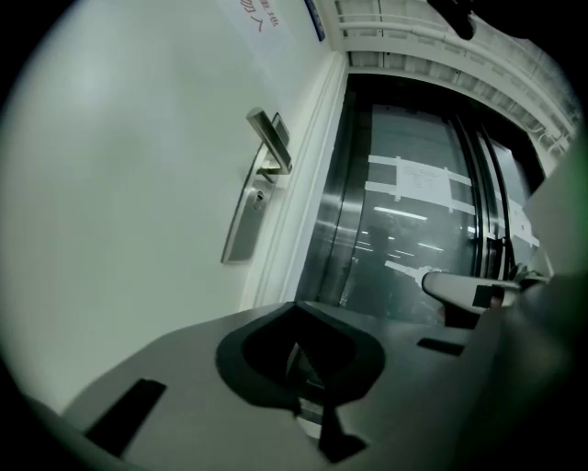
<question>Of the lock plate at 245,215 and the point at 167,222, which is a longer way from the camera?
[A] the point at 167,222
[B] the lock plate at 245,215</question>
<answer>[B] the lock plate at 245,215</answer>
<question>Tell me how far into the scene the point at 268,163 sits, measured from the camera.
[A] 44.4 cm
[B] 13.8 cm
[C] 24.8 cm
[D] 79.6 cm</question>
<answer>[C] 24.8 cm</answer>
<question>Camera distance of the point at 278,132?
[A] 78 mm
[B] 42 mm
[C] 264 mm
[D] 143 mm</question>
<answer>[C] 264 mm</answer>
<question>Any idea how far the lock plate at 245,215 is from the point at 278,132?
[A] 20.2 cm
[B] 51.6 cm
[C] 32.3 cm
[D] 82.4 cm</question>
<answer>[A] 20.2 cm</answer>
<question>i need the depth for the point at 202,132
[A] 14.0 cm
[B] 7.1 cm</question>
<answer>[A] 14.0 cm</answer>
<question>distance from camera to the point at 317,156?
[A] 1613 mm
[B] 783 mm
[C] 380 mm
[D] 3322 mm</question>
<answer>[C] 380 mm</answer>
